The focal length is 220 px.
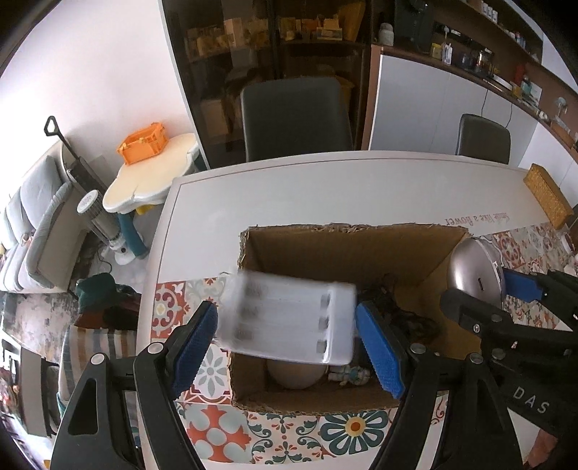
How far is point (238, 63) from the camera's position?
0.735m

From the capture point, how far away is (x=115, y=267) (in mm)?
1231

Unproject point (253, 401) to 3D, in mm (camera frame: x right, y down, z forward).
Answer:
(-23, 110, 128)

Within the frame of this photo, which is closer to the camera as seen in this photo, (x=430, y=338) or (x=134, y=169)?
(x=430, y=338)

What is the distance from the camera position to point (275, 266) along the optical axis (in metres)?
0.240

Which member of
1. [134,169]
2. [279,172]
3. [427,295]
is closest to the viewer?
[427,295]

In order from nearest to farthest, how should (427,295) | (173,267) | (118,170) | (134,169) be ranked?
(427,295) → (173,267) → (134,169) → (118,170)

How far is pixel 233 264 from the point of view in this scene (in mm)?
351

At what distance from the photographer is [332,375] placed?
0.755 ft

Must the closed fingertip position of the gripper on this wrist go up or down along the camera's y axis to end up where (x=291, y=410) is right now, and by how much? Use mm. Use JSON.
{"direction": "down", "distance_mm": 70}

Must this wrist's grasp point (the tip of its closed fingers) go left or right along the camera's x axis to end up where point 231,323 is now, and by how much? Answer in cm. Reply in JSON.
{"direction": "left", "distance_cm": 2.7}

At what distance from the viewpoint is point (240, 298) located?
0.107 meters

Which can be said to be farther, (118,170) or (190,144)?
(118,170)

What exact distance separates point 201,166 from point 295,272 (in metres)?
1.179

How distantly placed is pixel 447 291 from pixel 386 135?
1.047m

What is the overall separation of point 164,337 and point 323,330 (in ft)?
0.957

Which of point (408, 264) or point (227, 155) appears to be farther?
point (227, 155)

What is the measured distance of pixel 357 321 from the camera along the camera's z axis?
10.5 cm

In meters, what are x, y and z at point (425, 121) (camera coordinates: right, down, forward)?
(0.683, -0.615, 0.813)

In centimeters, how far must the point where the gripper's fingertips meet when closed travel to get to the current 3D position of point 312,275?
12.8

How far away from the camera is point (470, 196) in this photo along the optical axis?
0.406 meters

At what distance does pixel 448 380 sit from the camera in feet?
0.177

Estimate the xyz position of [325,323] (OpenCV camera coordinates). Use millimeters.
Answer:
(19, 39, 105)

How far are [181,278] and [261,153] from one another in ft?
1.834

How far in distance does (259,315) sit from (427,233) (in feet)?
0.573

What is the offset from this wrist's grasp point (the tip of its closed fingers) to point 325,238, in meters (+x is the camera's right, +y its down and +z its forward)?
(0.034, -0.041, 0.065)

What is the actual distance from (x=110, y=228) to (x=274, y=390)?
4.684 feet
